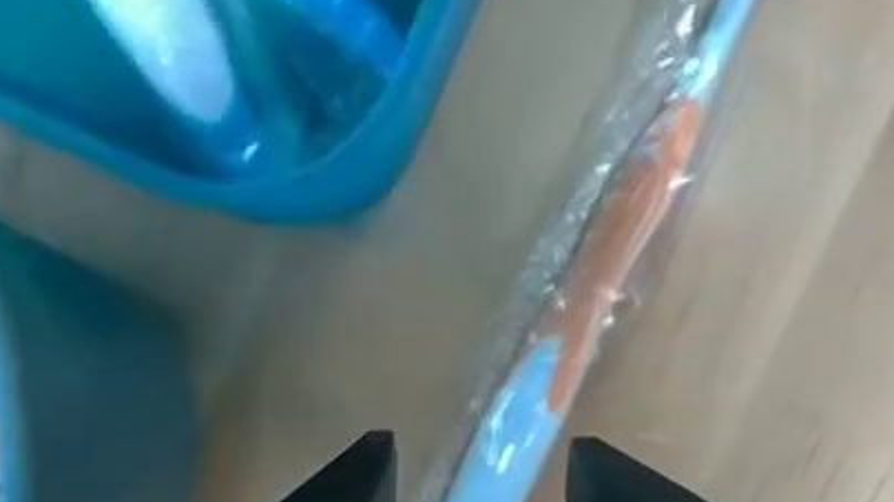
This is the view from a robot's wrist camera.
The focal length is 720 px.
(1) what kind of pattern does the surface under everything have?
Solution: light wood grain
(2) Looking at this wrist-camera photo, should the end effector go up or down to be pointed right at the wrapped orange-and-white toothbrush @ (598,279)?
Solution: It's up.
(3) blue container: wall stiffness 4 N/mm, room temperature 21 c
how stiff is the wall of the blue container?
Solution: the blue container's wall stiffness is 4 N/mm.
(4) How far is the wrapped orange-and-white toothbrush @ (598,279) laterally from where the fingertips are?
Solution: 22 millimeters to the right or so.
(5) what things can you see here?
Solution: a blue container, a teal object on the left, a long orange and pale blue item in clear plastic, a wooden surface and two dark gripper tips
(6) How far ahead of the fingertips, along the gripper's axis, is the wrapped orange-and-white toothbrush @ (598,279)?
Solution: The wrapped orange-and-white toothbrush @ (598,279) is 30 millimeters ahead.
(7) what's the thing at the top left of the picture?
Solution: it's a blue plastic container with rounded corners.
